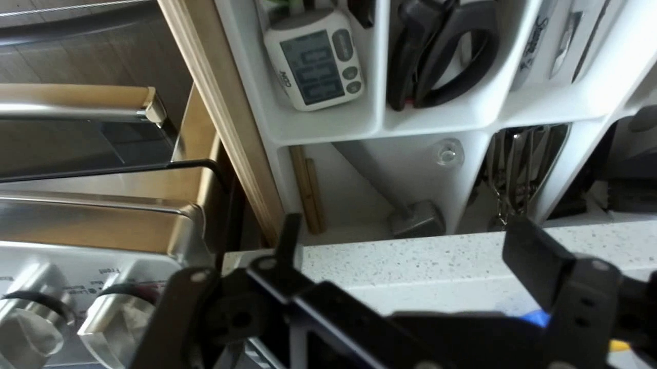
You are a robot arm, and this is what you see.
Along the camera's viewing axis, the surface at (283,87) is 30.4 centimetres out.
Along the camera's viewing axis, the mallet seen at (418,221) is 45.6 centimetres out.
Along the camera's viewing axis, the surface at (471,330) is 9.0 centimetres out.
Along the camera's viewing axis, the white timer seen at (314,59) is 28.3 centimetres out.
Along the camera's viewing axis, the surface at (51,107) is 30.2 centimetres out.
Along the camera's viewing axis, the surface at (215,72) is 22.3 centimetres out.
